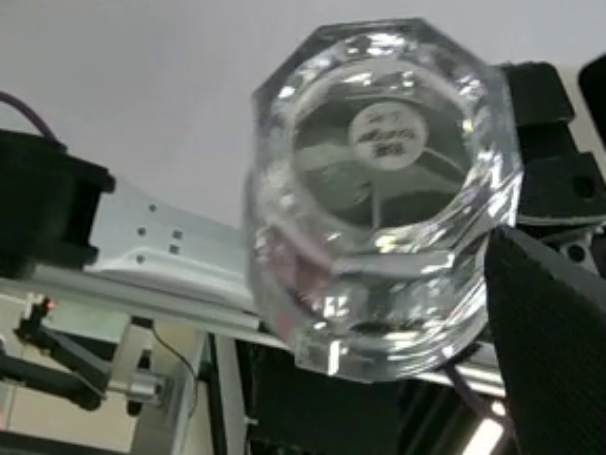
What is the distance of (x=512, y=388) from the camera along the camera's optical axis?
0.14m

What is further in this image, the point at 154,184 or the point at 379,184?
the point at 154,184

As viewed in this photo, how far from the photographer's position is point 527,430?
0.13 meters

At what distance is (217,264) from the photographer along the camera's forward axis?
22.66 inches

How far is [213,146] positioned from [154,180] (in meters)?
0.07

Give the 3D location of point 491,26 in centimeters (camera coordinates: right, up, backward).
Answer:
(19.0, 20.5, -83.7)

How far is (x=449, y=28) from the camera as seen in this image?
0.83 meters

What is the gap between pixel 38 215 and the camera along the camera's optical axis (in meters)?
0.48

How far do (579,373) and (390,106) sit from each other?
0.06m

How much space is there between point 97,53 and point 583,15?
19.49 inches

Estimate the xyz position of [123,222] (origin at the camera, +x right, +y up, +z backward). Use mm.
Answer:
(-115, 4, -521)

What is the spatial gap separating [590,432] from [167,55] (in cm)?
73.7

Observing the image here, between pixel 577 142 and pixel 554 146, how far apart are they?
2.5 cm

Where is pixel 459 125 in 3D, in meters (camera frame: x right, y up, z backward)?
(0.028, 0.019, -0.150)

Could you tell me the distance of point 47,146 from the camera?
494 millimetres

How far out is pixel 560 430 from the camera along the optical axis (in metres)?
0.12

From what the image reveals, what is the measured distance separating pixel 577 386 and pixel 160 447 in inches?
43.52

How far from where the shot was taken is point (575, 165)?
264 mm

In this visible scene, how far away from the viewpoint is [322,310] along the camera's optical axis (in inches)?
6.13
